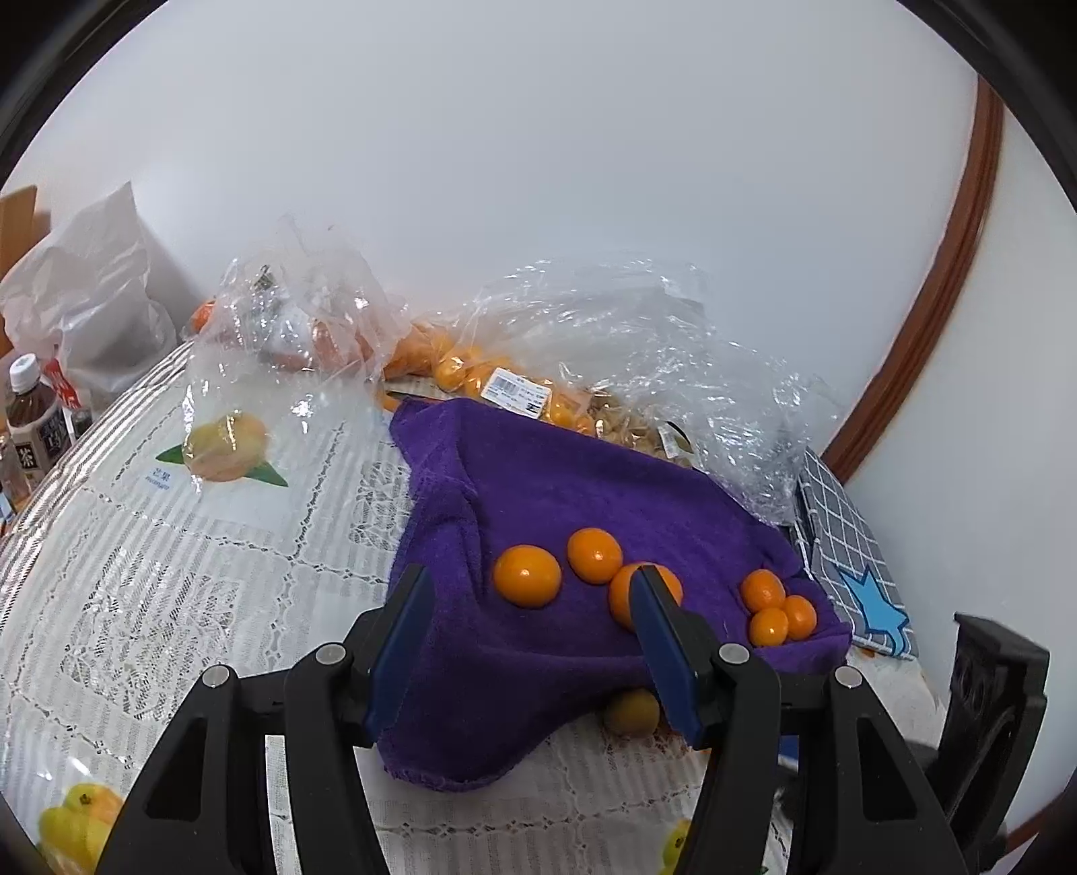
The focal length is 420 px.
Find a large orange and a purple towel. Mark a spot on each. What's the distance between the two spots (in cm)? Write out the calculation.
Large orange: at (525, 572), depth: about 19.9 cm
Purple towel: at (499, 676), depth: about 13.9 cm
Gap in the image plane: about 2.7 cm
Depth gap = 19.9 - 13.9 = 6.0 cm
Total distance = sqrt(gap in the image plane^2 + depth gap^2) = sqrt(2.7^2 + 6.0^2) = 6.6 cm
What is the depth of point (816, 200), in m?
0.38
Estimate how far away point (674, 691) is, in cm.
7.4
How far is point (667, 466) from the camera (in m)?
0.37
